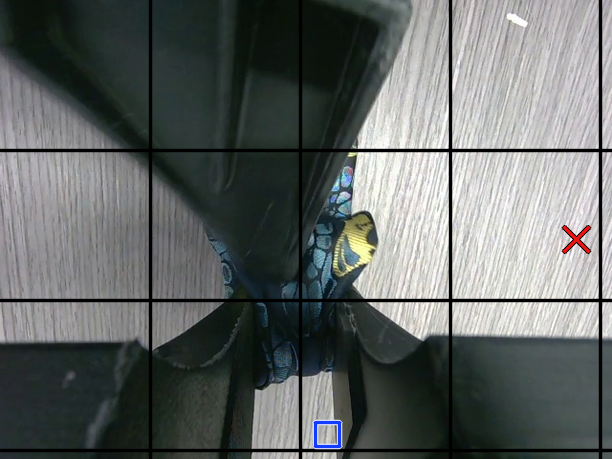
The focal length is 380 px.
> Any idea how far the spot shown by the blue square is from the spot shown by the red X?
Approx. 14.6 centimeters
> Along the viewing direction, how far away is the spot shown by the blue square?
Approx. 18.0 centimeters
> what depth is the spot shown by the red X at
Approx. 16.6 centimeters
